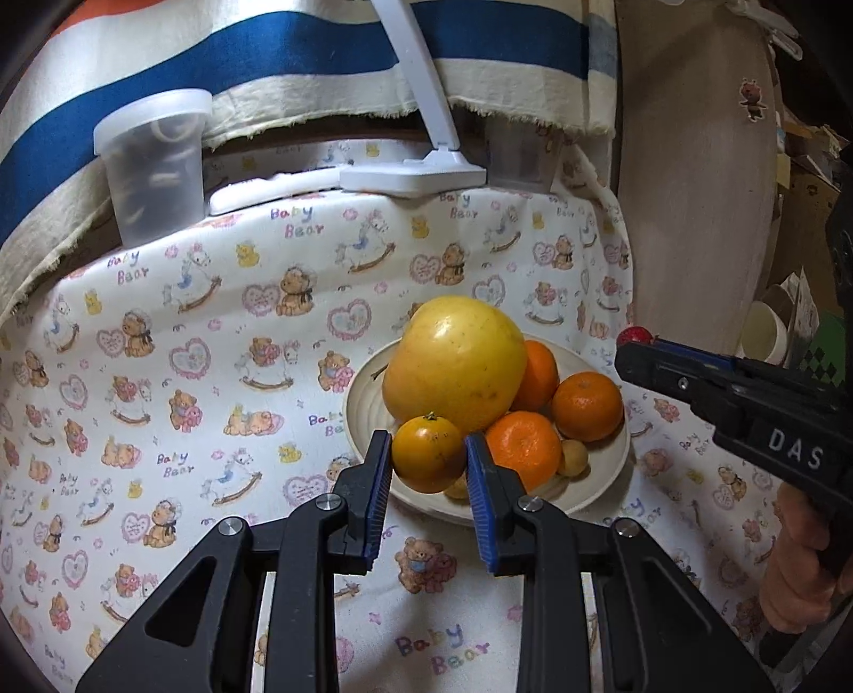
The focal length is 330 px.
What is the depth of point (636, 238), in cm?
31.5
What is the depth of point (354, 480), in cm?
8.9
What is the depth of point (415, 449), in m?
0.112
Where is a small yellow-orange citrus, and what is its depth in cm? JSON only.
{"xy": [429, 451], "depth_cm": 11.1}
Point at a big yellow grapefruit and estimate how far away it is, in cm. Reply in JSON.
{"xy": [453, 363], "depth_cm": 16.3}
